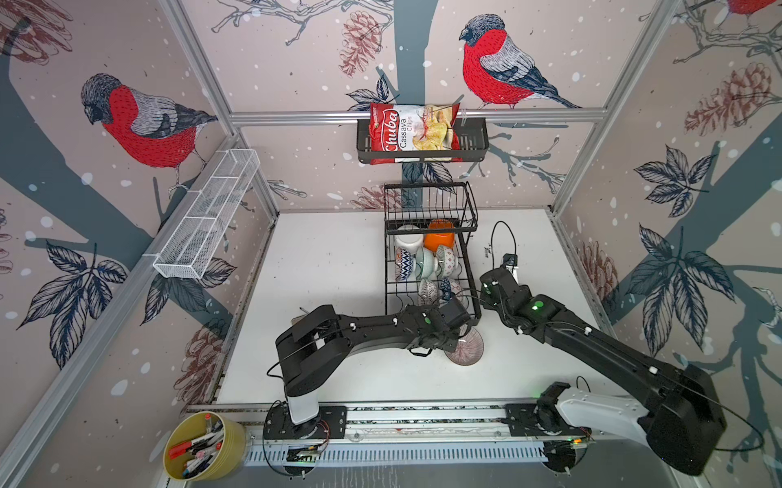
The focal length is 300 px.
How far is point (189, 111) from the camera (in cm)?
80.4
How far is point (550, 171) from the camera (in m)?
1.15
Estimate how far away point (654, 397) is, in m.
0.42
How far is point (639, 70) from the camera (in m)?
0.83
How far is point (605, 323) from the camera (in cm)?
97.0
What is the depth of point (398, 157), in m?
0.91
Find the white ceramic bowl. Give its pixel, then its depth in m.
(409, 238), 1.040 m
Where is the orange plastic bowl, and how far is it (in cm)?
(431, 241), 103.6 cm
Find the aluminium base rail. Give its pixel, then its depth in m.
(438, 432), 0.735 m
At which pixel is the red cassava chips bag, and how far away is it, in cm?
(393, 128), 89.6 cm
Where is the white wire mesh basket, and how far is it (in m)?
(190, 249), 0.717 m
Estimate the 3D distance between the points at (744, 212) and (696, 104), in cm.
26.3
